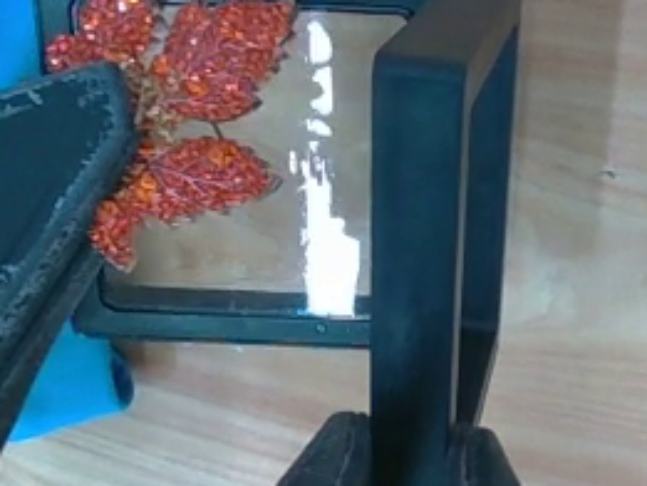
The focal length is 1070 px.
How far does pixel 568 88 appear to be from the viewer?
0.205 m

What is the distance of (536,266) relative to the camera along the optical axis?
22.0 centimetres

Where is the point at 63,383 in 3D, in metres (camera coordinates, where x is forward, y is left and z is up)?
(0.264, 0.061, -0.034)

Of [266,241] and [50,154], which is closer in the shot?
[50,154]

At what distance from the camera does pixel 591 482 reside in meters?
0.233

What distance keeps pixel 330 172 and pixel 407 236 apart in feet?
0.219

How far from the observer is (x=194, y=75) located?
168 mm

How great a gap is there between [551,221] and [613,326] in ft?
0.085

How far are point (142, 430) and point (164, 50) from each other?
0.140 metres

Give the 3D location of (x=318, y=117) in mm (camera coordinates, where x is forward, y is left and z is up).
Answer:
(185, 0, 21)

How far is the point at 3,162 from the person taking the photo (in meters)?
0.164

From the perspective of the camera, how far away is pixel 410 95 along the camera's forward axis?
0.386 feet

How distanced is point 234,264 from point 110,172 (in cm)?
4.6

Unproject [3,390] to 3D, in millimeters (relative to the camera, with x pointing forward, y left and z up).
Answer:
(167, 48, -23)

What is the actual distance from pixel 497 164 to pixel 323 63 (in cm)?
3.4

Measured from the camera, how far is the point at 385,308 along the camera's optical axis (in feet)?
0.419

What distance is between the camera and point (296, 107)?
18.5 centimetres

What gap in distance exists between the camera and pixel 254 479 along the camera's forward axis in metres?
0.273
